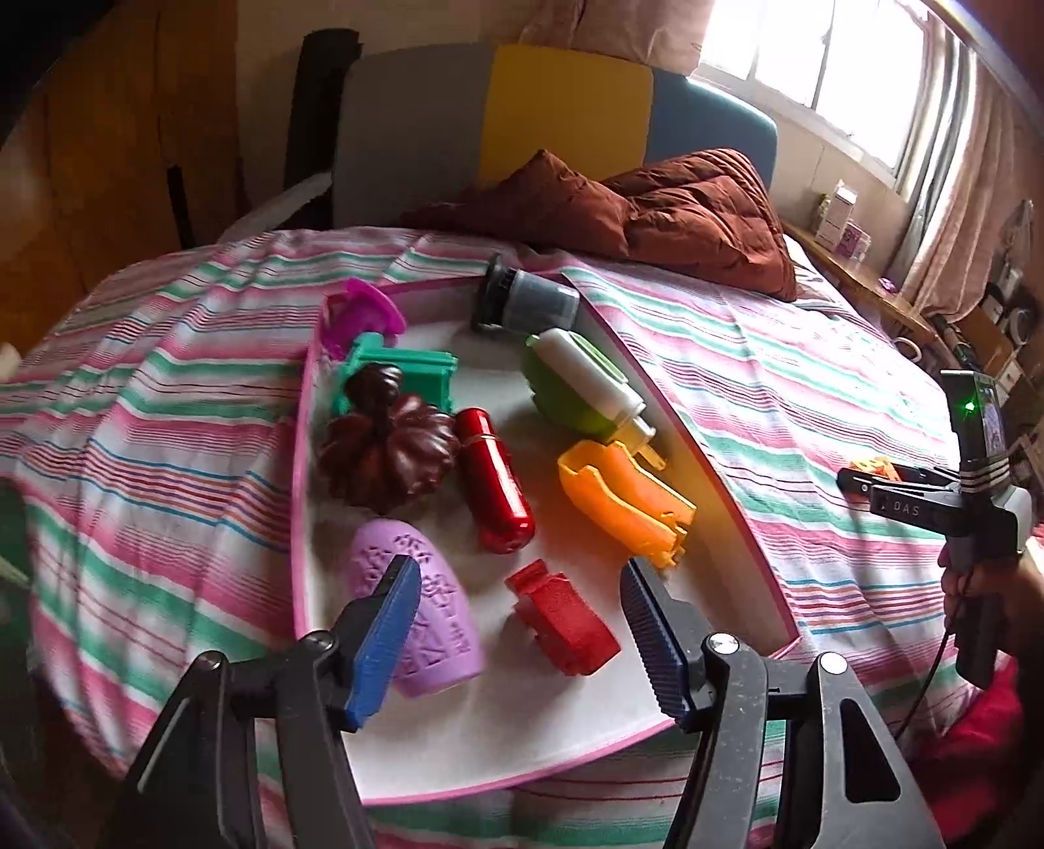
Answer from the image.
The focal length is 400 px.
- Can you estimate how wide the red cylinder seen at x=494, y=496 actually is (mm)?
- Just about 24 millimeters.
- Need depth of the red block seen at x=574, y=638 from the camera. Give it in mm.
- Looks like 123 millimeters.
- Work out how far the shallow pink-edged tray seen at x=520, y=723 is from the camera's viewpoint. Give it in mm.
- It's roughly 129 millimeters from the lens.
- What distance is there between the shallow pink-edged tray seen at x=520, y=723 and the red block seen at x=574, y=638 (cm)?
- 5 centimeters or so.
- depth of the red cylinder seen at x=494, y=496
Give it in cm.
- It's 17 centimeters away.
